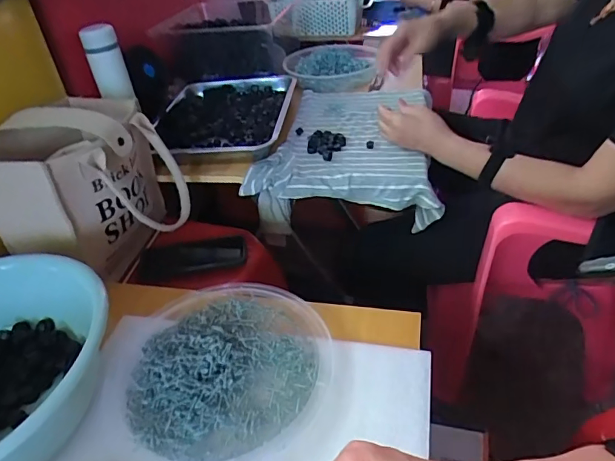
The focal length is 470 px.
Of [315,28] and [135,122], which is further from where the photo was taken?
[315,28]

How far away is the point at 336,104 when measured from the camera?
0.934 meters

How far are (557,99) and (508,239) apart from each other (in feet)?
0.729

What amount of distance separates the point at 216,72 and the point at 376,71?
14.05 inches

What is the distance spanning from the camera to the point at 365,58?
40.55 inches

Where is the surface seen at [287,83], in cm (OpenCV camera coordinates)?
(-4.3, -31.3, 100.1)

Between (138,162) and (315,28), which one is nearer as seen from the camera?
(138,162)

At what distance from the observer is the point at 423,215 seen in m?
0.771

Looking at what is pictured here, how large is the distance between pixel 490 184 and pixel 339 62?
0.447 m

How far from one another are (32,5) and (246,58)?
416 millimetres

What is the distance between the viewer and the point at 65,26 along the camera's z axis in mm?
806

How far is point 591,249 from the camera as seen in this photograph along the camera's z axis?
0.662 m

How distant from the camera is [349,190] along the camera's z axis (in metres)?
0.755

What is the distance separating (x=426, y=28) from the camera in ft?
2.721

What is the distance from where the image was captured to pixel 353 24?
129.1 centimetres

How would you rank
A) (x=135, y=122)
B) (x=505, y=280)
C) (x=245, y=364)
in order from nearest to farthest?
(x=245, y=364), (x=135, y=122), (x=505, y=280)

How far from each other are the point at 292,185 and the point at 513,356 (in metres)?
0.710

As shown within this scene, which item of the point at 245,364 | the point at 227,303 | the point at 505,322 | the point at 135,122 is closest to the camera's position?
the point at 245,364

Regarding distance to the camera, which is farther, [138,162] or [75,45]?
[75,45]

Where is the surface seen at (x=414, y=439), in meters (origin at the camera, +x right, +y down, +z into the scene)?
(0.103, 0.202, 0.453)

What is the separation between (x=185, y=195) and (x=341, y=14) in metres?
0.795

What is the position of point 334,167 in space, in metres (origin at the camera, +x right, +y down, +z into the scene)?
(0.044, -0.104, 0.773)

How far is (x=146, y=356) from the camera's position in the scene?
54.2 centimetres
